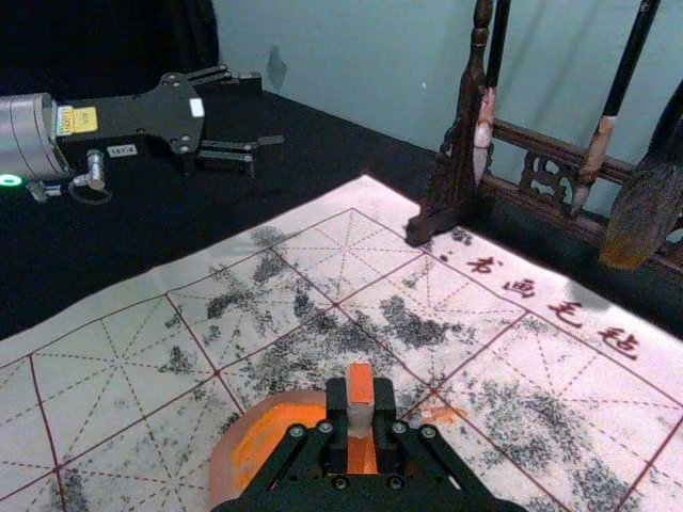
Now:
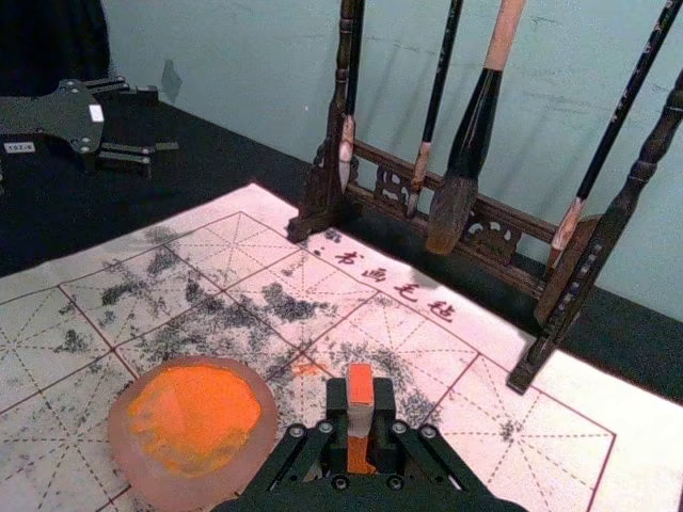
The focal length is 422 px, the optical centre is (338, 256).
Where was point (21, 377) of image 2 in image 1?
[128, 398]
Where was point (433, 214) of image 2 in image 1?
[619, 217]
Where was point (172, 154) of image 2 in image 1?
[276, 149]
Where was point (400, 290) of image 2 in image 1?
[557, 311]
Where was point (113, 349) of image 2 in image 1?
[217, 372]
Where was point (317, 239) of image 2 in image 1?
[443, 241]
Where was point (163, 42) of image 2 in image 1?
[269, 27]
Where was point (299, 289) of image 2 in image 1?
[425, 305]
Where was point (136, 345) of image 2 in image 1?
[241, 368]
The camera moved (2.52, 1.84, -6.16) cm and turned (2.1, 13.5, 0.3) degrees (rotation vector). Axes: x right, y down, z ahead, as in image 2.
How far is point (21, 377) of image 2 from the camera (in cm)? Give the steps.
Match in image 1: (128, 398)
Lens distortion: small
Without the rotation = (128, 398) rotated by (-2.1, -13.5, -0.3) degrees = (-19, 443)
Parallax in y = 443 - 377 = 66 px
Pixels from centre = 443 - 256 = 187 px
Depth = (focal length * move down - pixels from centre * move ahead) / parallax = (422 * 1.84 - 187 * (-6.16)) / 66 = (776.48 - (-1151.92)) / 66 = 1928.4 / 66 = 29.2 cm
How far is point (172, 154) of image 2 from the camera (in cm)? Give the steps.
Match in image 1: (276, 149)
Lens distortion: small
Without the rotation = (276, 149) rotated by (-2.1, -13.5, -0.3) degrees = (169, 160)
Parallax in y = 160 - 154 = 6 px, too small to triangulate
Estimated depth: about 34.5 cm
